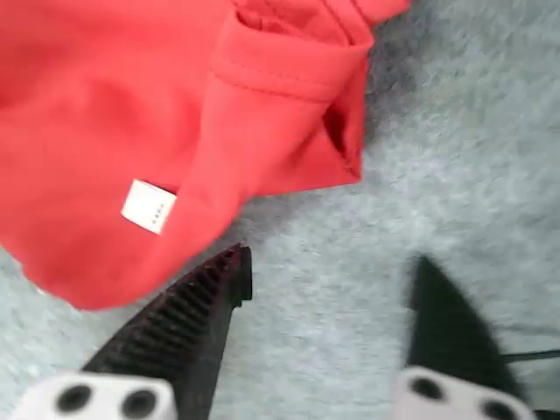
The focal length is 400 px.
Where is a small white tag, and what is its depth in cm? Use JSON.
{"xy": [149, 203], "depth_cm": 17.8}
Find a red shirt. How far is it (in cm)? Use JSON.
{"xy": [92, 94], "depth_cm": 16.4}
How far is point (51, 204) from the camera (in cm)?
18.1
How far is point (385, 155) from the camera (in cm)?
16.3
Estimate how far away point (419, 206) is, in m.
0.171
